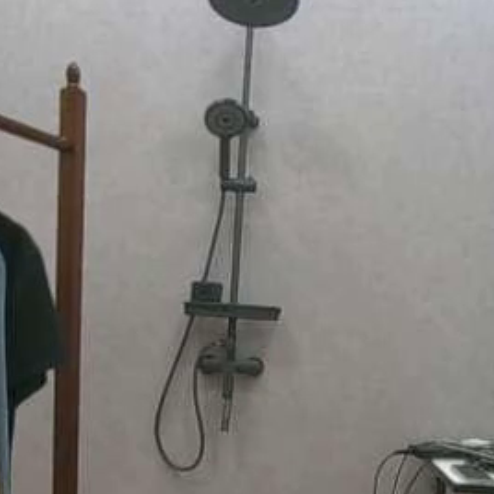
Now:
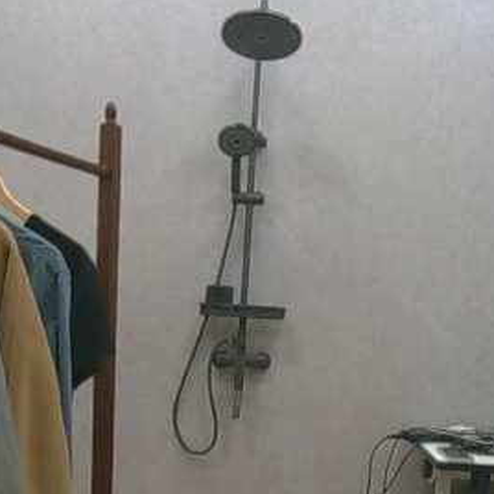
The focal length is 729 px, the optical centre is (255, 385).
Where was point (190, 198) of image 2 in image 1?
[174, 184]
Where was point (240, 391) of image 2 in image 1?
[229, 400]
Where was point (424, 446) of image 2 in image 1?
[436, 464]
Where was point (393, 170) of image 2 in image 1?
[400, 154]
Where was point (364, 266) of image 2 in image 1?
[367, 261]
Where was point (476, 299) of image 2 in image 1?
[492, 298]
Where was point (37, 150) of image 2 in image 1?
out of view
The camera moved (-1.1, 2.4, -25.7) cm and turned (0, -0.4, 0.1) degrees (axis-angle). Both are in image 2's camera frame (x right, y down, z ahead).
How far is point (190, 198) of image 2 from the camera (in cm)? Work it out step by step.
In image 1: (174, 184)
Lens distortion: small
With the camera's turn undone = (174, 184) rotated by (0, 0.4, -0.1) degrees = (179, 184)
Parallax in y = 184 − 198 = -14 px
Pixels from centre = 184 − 385 = -201 px
Depth = (focal length × move down − pixels from centre × move ahead) / parallax = (729 × 2.4 − (-201) × (-25.7)) / (-14) = (1749.6 − 5165.7) / (-14) = -3416.1 / (-14) = 244.0 cm
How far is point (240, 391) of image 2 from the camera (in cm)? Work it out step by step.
In image 1: (229, 400)
Lens distortion: small
With the camera's turn undone = (229, 400) rotated by (0, 0.4, -0.1) degrees = (234, 400)
Parallax in y = 400 − 391 = 9 px, too small to triangulate
Depth by eye ≈ 244.7 cm
